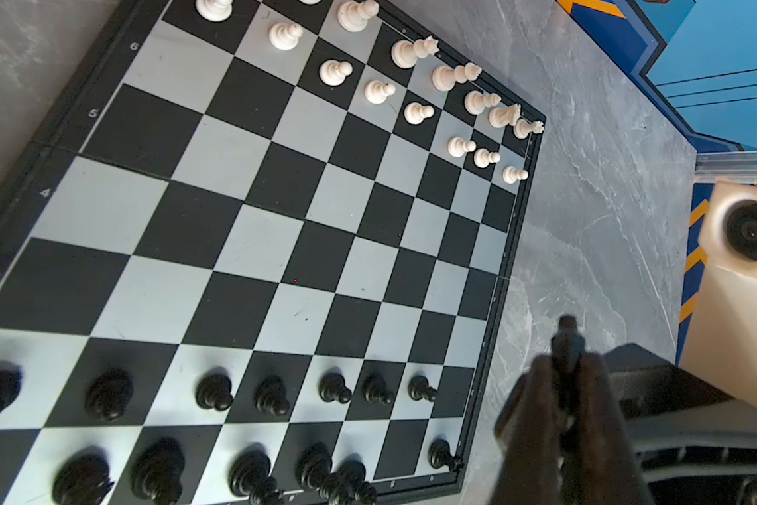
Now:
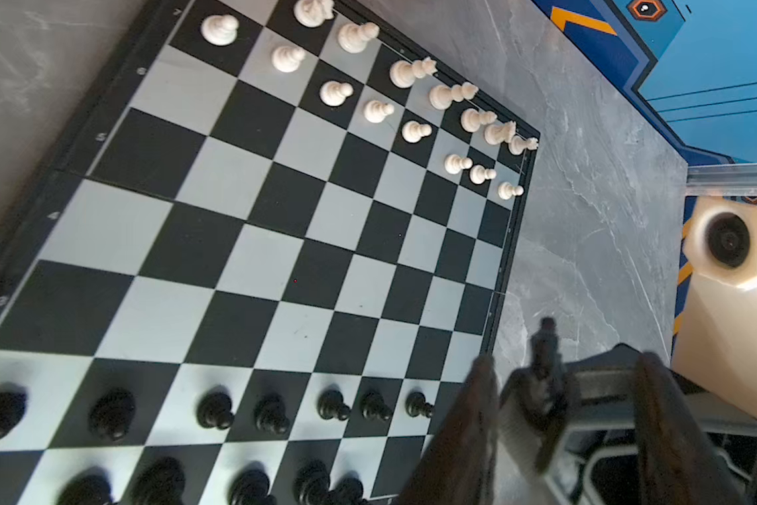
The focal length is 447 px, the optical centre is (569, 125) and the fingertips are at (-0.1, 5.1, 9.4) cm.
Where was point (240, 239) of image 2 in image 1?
[239, 219]
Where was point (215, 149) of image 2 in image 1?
[212, 128]
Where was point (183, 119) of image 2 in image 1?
[178, 96]
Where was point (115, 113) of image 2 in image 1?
[107, 89]
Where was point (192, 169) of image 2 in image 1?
[188, 148]
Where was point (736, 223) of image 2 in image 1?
out of view
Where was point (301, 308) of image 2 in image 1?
[301, 291]
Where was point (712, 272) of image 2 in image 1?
[732, 264]
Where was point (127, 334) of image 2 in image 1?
[123, 314]
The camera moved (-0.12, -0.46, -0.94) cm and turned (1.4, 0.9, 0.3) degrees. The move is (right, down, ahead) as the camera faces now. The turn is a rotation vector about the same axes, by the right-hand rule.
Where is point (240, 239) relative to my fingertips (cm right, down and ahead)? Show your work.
Same point in image 1: (239, 219)
Lens distortion: small, but non-square pixels can throw off triangulation
Depth ≈ 26.4 cm
Right of the camera ≈ -19.4 cm
Down from the camera ≈ 6.3 cm
From the fingertips = (right, down, depth) - fingertips = (-19.4, 6.3, 26.4) - (-0.1, 5.1, 9.4) = (-19.3, 1.2, 17.0) cm
Would closing now pinch that exact spot? no
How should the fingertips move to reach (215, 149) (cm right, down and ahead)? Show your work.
Same point in image 1: (212, 128)
Lens distortion: small
Without the rotation = (212, 128) rotated by (-1.4, -0.9, -0.3) degrees = (200, 141)
Disparity in x = 200 - 215 = -15 px
Pixels from centre = 200 - 569 = -369 px
Depth = (focal length × move right - pixels from centre × move ahead) / disparity = (447 × (-0.12) - (-369) × (-0.94)) / (-15) = (-53.64 - 346.86) / (-15) = -400.5 / (-15) = 26.7 cm
Right of the camera = (x - centre x) × depth / focal length = (215 - 569) × 26.7 / 447 = -21.1 cm
Down from the camera = (y - centre y) × depth / focal length = (149 - 125) × 26.7 / 447 = 1.4 cm
From the fingertips = (right, down, depth) - fingertips = (-21.1, 1.4, 26.7) - (-0.1, 5.1, 9.4) = (-21.0, -3.7, 17.3) cm
Would closing now pinch that exact spot? no
